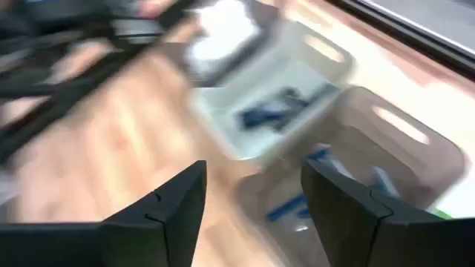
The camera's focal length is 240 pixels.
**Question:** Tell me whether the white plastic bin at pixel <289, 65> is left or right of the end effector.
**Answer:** Right.

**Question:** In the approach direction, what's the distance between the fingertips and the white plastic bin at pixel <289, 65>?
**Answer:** 30.7cm.

